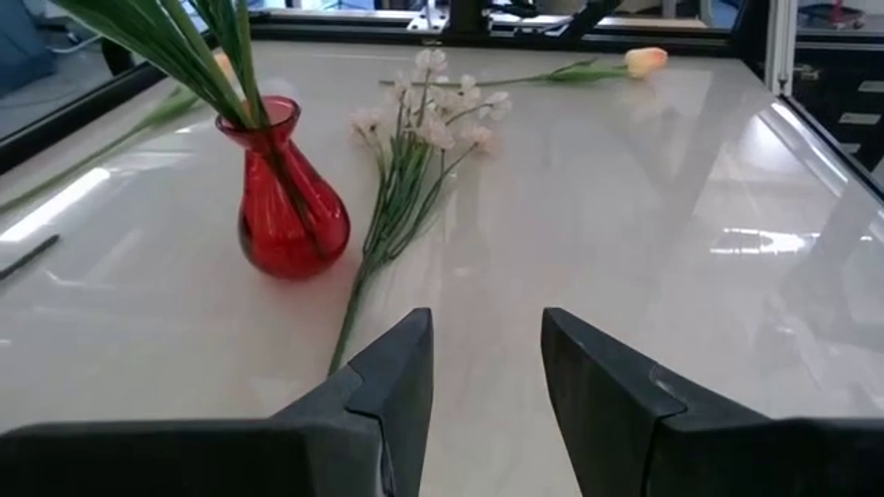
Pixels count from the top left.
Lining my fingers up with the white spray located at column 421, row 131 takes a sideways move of 3.1 centimeters left.
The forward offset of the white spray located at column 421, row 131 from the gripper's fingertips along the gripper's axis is 28.7 centimeters.
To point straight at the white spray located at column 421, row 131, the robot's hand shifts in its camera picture up.
